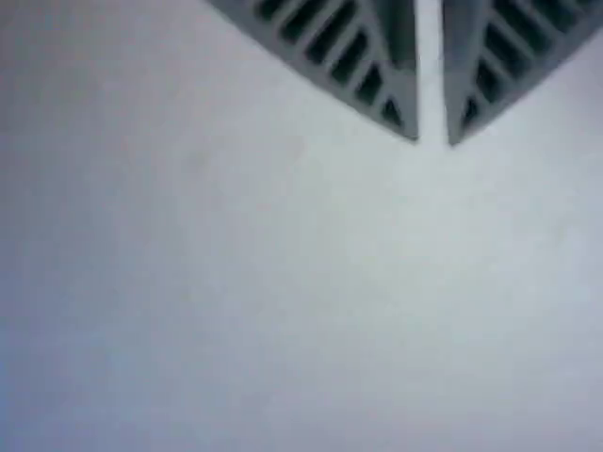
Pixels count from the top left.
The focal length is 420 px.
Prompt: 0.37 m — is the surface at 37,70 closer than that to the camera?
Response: yes

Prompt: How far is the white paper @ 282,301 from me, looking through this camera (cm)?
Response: 18.0 cm

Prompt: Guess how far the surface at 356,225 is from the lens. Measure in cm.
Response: 18.3 cm

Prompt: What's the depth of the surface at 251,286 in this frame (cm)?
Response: 18.2 cm

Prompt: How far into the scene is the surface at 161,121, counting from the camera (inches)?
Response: 7.6 in

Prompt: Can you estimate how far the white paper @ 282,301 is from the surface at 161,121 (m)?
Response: 0.097 m

